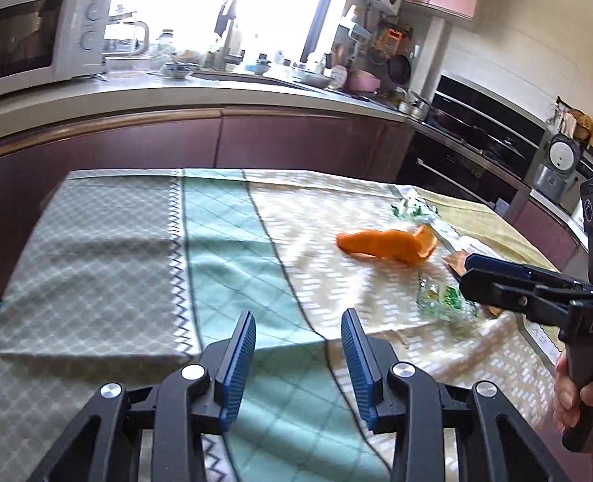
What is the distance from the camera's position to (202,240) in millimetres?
254

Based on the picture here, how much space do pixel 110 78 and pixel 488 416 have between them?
79.6 centimetres

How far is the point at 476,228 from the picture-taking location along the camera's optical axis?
50.5 cm

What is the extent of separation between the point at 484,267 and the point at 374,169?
1.559 meters

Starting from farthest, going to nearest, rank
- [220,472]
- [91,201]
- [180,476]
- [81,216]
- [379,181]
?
[379,181] → [91,201] → [81,216] → [220,472] → [180,476]

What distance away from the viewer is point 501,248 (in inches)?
18.28

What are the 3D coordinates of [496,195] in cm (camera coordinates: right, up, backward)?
(122.2, 28.7, -141.5)

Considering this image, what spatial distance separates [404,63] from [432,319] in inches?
90.61

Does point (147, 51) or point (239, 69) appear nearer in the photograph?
point (147, 51)

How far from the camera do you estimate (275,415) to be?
145 mm

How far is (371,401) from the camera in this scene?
0.238 ft

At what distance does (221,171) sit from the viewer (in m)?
0.375

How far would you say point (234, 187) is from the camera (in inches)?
14.02

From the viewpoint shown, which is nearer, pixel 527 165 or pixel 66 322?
pixel 66 322

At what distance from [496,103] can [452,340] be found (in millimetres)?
2139

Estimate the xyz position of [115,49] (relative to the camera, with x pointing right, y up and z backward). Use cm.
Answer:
(-59.3, 63.3, -63.1)

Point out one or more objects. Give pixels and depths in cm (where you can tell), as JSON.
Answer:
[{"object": "tablecloth", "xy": [219, 243], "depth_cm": 26.0}, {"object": "rice cooker", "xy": [557, 165]}, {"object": "clear green-printed wrapper", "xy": [445, 301]}, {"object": "orange peel", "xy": [386, 244], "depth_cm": 30.1}, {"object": "counter", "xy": [201, 96], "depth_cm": 54.1}, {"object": "oven", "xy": [479, 132], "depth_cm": 144.7}]

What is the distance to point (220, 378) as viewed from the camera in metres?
0.079
